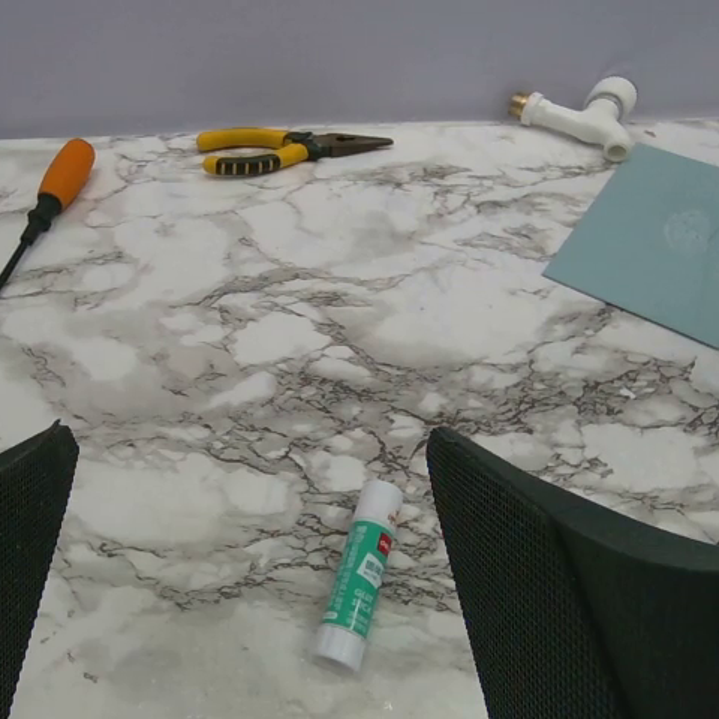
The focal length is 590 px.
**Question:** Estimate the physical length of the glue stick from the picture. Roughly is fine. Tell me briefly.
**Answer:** The maximum extent of the glue stick is roughly 0.08m.

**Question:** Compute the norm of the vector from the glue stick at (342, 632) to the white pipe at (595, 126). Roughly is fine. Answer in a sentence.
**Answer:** Measured point to point, the glue stick at (342, 632) and the white pipe at (595, 126) are 0.47m apart.

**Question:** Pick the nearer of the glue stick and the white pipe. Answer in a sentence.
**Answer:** Between the glue stick and the white pipe, the one closer to the camera is the glue stick.

